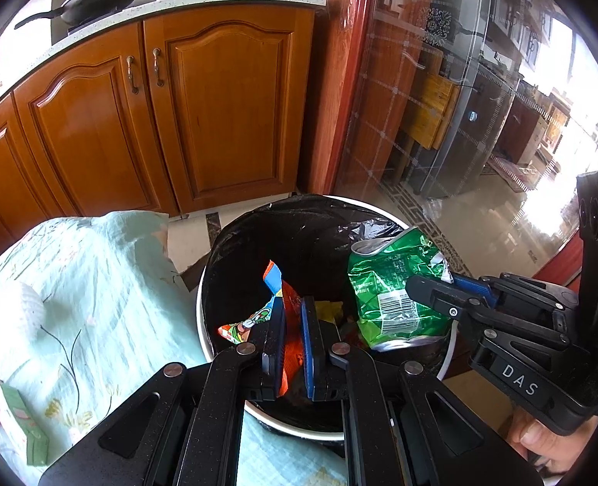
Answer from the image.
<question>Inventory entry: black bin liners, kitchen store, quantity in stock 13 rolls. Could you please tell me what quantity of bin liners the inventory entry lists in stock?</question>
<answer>13 rolls</answer>
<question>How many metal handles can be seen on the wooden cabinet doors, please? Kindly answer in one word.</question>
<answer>Two</answer>
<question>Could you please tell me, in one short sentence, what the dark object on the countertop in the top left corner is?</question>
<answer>It is a black pan with a handle.</answer>
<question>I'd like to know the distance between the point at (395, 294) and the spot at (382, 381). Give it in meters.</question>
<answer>0.083m</answer>
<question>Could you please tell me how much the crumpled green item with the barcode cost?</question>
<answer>The photo can't show that.</answer>
